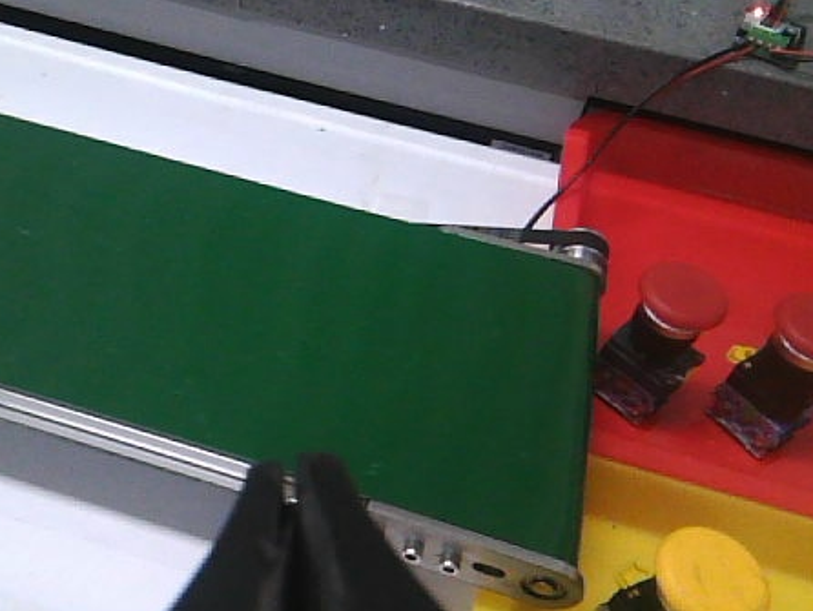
distance from fingertips to the yellow button seen at <715, 590> in millimeters? Roughly is fine.

~242 millimeters

